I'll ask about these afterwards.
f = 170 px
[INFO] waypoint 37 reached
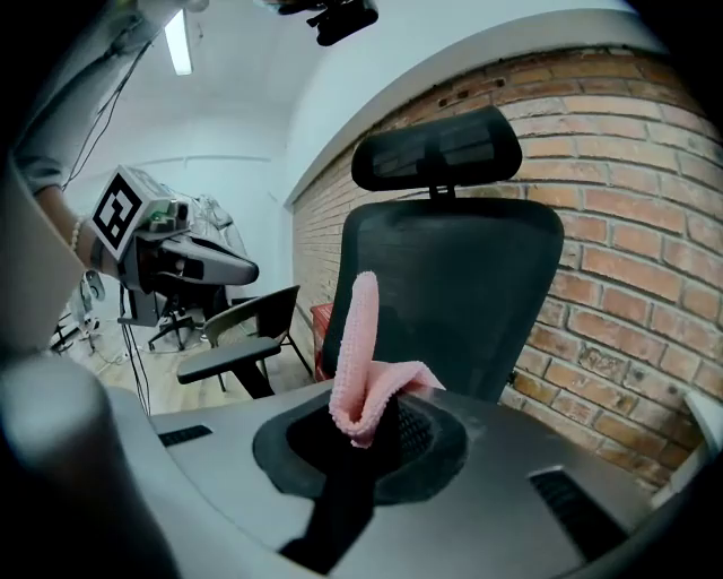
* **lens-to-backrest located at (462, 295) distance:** 0.32 m
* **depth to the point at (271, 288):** 2.55 m
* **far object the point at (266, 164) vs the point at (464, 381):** The point at (266, 164)
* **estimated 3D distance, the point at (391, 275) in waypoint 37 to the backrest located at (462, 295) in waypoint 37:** 0.18 m
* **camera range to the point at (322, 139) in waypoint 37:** 0.84 m
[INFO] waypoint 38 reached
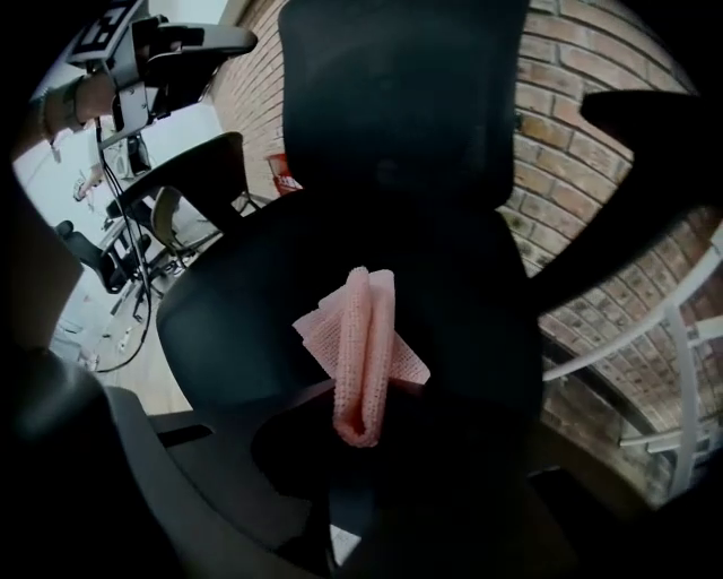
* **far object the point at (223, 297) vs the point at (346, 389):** The point at (223, 297)
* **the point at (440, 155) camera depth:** 0.23 m
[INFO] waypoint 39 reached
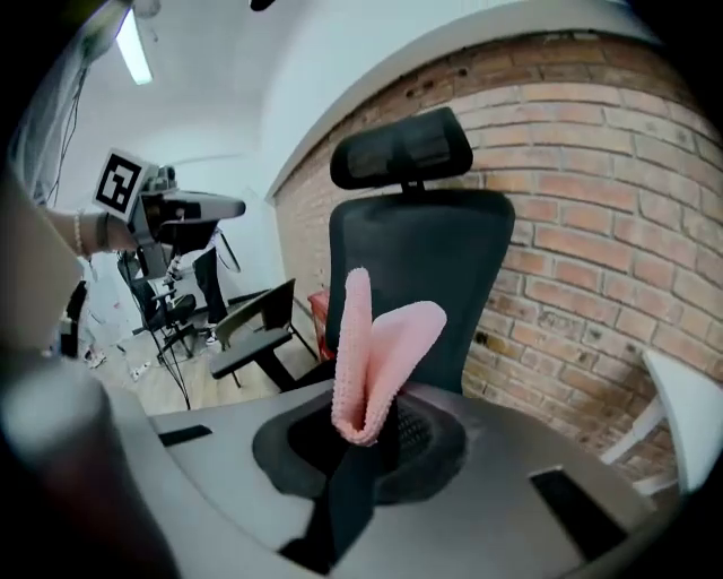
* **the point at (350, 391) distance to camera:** 0.08 m
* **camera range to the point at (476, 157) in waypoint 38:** 0.20 m
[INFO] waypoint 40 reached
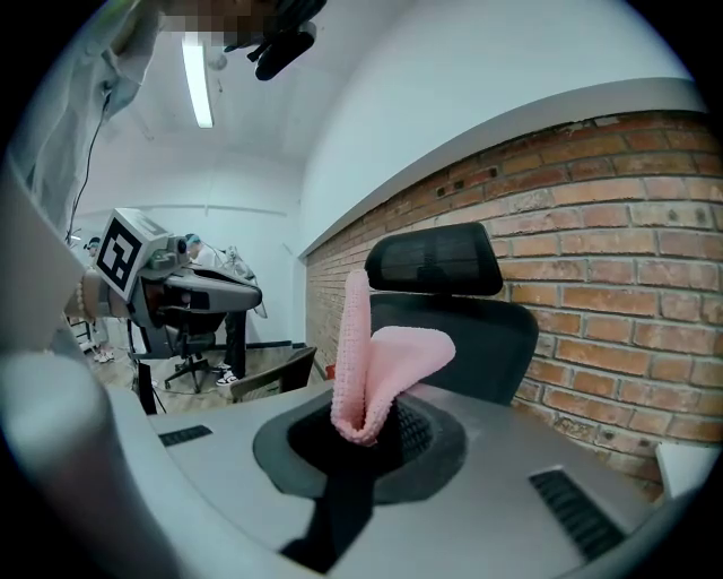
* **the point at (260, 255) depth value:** 2.42 m
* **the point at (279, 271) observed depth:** 2.59 m
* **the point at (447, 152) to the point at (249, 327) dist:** 3.01 m
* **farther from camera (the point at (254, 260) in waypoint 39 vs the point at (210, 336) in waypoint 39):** The point at (254, 260) in waypoint 39
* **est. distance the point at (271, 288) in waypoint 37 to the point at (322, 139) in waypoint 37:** 2.29 m
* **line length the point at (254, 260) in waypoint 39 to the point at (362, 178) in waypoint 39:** 2.59 m
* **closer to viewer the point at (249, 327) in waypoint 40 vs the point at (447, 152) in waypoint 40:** The point at (447, 152) in waypoint 40
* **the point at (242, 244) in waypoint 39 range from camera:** 2.20 m
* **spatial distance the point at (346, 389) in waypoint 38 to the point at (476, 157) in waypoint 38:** 0.34 m
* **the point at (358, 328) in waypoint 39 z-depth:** 0.09 m
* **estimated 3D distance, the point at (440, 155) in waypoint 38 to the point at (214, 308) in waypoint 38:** 0.40 m
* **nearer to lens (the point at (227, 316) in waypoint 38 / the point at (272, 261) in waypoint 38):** The point at (227, 316) in waypoint 38
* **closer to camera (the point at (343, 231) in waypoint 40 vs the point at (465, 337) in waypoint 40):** The point at (465, 337) in waypoint 40
